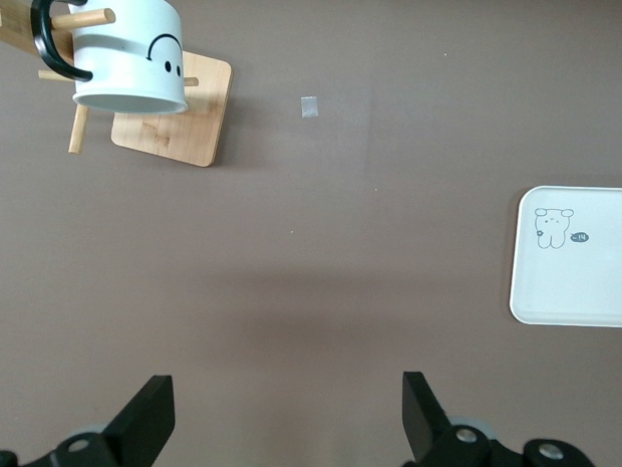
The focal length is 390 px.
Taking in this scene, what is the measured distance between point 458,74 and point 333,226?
0.967 ft

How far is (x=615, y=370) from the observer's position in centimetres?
62.4

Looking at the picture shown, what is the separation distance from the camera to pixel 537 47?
0.57 m

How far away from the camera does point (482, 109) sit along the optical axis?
581 mm

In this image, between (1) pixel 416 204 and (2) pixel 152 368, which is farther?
(2) pixel 152 368

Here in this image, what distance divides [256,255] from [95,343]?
0.32 meters

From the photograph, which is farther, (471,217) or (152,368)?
(152,368)

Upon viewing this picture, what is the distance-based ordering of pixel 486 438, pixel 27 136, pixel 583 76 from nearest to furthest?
pixel 486 438 < pixel 583 76 < pixel 27 136

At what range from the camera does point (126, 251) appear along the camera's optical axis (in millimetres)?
631

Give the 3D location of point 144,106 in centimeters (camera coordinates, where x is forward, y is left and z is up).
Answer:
(37.9, 16.2, 12.3)

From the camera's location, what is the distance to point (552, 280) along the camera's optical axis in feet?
2.00

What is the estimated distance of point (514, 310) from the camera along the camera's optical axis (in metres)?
0.62

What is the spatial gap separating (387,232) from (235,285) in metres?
0.26

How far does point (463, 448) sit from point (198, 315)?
592 mm

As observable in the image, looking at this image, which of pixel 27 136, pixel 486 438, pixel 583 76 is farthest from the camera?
pixel 27 136

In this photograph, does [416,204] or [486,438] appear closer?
[486,438]

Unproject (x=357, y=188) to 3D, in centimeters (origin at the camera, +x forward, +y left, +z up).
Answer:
(60.3, -7.2, 7.0)

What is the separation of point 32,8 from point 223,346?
507 mm

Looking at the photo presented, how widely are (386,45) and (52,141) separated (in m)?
0.54

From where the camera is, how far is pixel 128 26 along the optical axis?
1.020 feet

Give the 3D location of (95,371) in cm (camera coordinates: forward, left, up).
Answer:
(66.0, 36.7, -23.4)

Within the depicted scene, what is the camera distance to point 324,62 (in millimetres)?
582

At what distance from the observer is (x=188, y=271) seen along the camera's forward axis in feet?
2.07
